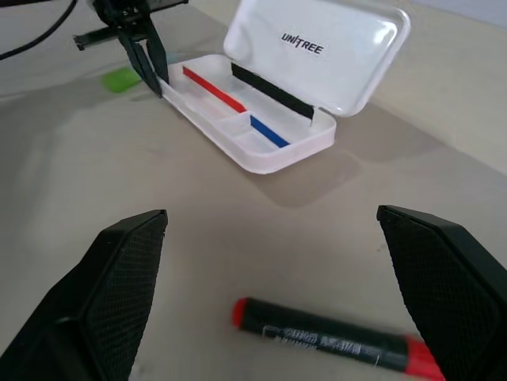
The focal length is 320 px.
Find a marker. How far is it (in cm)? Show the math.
Location: (394, 352)
Endpoints: (336, 354), (344, 323)
Apparent size = sqrt((344 - 336)^2 + (354 - 323)^2) = 32 px
Physical size: about 1.6 cm
Depth = focal length * physical size / apparent size = 320 * 1.6 / 32 = 16.0 cm
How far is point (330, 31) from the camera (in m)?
0.267
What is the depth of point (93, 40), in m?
0.306
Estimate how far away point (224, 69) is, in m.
0.361
